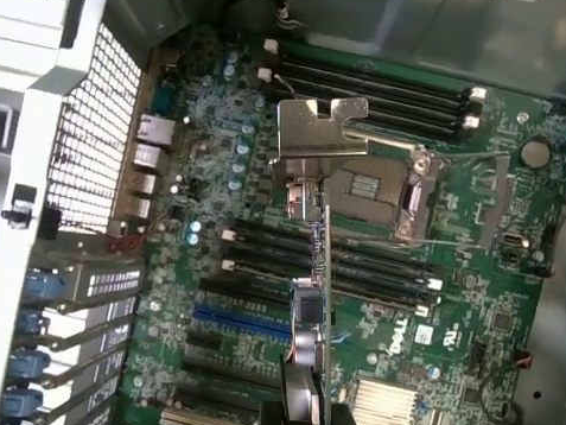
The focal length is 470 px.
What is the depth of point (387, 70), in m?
0.33
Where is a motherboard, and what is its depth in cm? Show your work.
Location: (203, 366)
Endpoints: (146, 235), (537, 300)
Apparent span = sqrt((537 - 146)^2 + (300 - 235)^2) = 396 px
Physical span ≈ 28.8 cm
Depth = focal length * physical span / apparent span = 470 * 28.8 / 396 = 34.2 cm
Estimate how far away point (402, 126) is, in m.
0.33
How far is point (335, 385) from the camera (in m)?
0.34
